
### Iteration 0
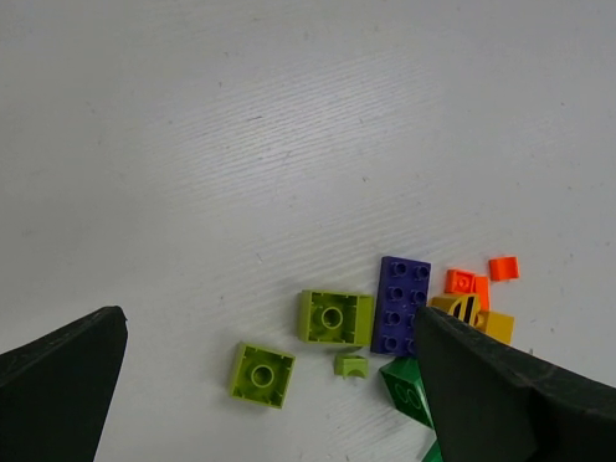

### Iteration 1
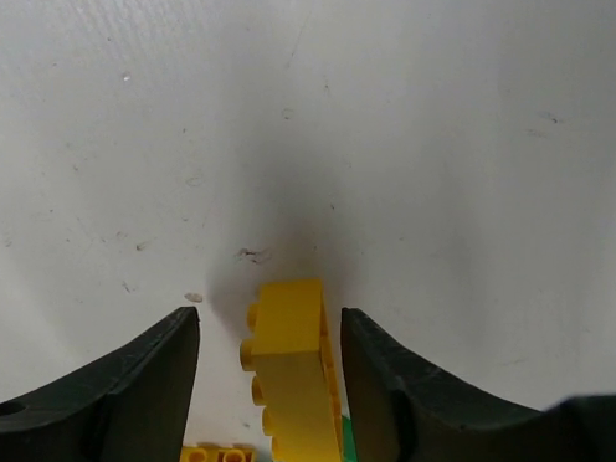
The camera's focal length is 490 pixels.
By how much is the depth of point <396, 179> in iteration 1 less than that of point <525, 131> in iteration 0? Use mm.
234

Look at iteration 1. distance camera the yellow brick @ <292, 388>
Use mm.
135

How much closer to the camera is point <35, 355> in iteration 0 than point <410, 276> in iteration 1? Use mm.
54

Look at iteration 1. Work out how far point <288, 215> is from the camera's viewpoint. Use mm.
141

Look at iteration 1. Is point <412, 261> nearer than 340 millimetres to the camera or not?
yep

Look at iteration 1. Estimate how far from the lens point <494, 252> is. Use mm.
147

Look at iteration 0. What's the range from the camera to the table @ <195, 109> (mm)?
302

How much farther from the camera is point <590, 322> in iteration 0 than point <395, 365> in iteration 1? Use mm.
273

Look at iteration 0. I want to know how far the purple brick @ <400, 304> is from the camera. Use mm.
315

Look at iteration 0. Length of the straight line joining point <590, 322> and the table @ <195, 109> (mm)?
321

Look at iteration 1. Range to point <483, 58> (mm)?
117

